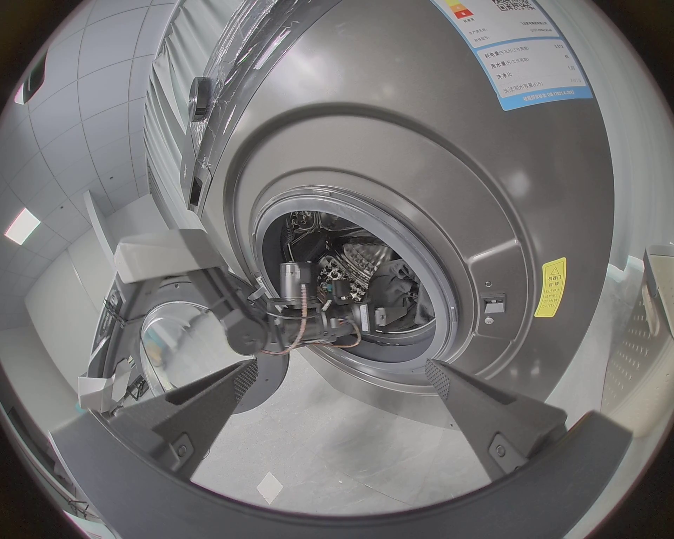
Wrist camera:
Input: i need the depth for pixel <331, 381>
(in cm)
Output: about 57.5 centimetres
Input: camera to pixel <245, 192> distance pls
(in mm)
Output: about 224 millimetres
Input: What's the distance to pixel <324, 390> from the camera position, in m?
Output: about 0.661 metres
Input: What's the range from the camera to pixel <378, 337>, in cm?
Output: about 35.8 centimetres
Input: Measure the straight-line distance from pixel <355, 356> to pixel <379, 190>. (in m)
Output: about 0.319 metres
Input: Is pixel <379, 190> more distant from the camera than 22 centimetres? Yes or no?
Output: no
